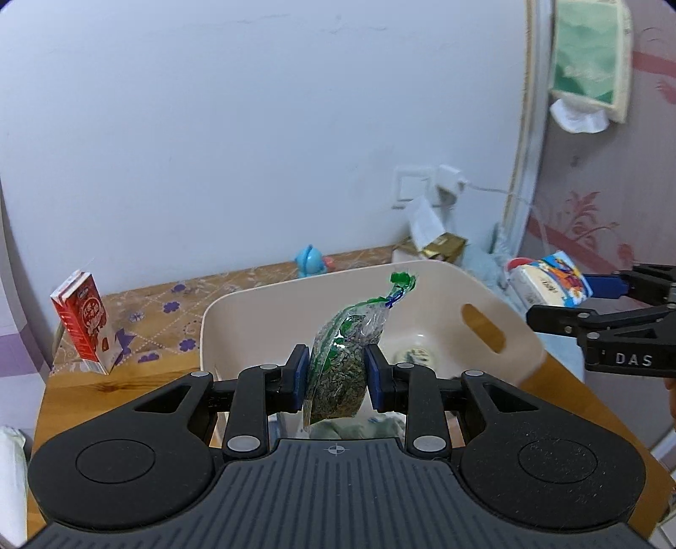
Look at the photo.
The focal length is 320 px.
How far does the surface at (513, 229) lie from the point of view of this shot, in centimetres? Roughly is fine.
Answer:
80 cm
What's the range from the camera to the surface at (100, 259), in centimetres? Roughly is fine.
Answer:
45 cm
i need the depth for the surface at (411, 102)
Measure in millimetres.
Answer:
538 mm
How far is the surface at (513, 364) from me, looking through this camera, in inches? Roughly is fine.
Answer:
11 in
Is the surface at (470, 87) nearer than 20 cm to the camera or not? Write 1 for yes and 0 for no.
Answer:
0
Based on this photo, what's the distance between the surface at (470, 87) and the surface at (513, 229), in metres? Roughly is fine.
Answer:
0.42 m
